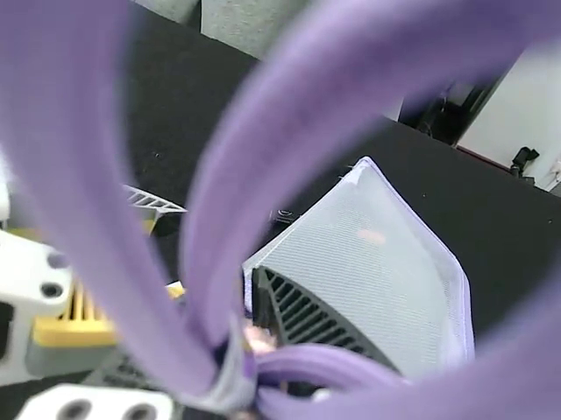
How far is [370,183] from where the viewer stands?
356mm

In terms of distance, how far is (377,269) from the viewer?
0.974 feet

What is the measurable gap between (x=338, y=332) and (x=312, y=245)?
195mm

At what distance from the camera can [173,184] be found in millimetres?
314

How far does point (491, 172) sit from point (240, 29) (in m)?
0.42

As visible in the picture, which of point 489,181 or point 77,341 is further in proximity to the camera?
point 489,181

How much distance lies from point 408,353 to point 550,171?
4.667ft

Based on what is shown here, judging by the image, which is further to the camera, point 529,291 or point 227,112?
point 227,112

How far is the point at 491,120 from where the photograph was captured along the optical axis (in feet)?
5.12

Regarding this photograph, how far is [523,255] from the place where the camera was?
33.8 centimetres

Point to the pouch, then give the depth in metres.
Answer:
(376, 262), 0.301 metres

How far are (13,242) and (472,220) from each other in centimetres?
34.8

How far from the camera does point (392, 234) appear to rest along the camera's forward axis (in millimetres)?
328

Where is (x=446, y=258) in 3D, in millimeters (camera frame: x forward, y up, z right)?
(321, -42, 137)

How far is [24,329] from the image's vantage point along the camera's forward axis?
0.11 metres

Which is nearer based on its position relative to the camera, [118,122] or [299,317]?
[299,317]

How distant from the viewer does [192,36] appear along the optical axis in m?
0.48

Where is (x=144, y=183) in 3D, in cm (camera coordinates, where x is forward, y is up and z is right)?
(30.9, 1.8, -10.2)
